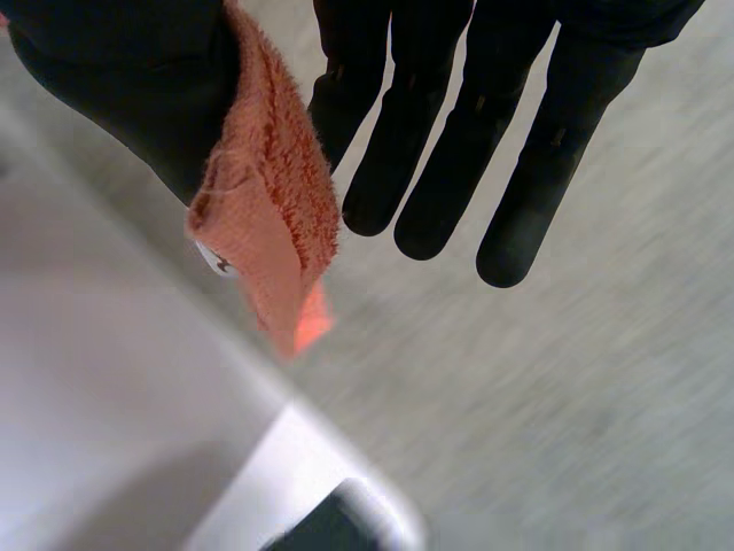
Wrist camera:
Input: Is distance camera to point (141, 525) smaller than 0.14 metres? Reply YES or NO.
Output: NO.
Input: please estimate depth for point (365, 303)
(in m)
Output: 0.58 metres.
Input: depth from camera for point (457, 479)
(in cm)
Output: 59 centimetres.
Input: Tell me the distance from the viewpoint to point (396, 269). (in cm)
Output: 56 centimetres.
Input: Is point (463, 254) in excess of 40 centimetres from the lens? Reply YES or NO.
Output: YES.
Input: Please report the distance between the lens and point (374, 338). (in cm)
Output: 58 centimetres.
